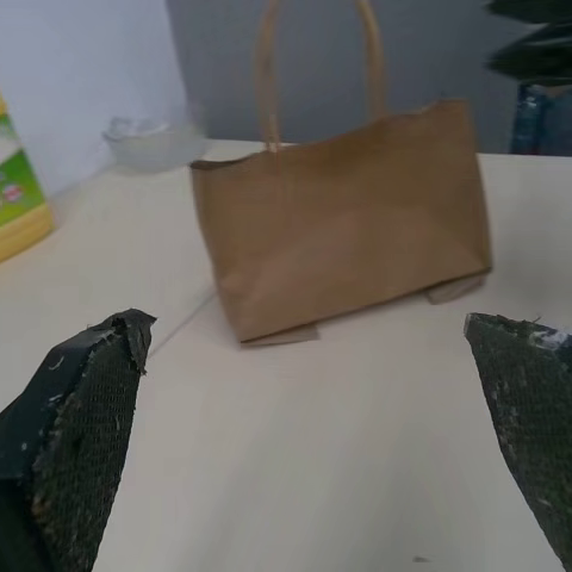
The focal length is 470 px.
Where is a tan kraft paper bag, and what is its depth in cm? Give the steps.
Position in the image: (353, 221)
Edge pixels: (195, 191), (468, 118)
Span in the image = √((468 − 195)² + (191 − 118)²) = 283 px
True span ≈ 19.1 cm
Depth = focal length × true span / span in the image = 470 × 19.1 / 283 = 31.7 cm
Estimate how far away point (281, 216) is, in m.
0.321
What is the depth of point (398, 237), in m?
0.335
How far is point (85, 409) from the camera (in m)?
0.070
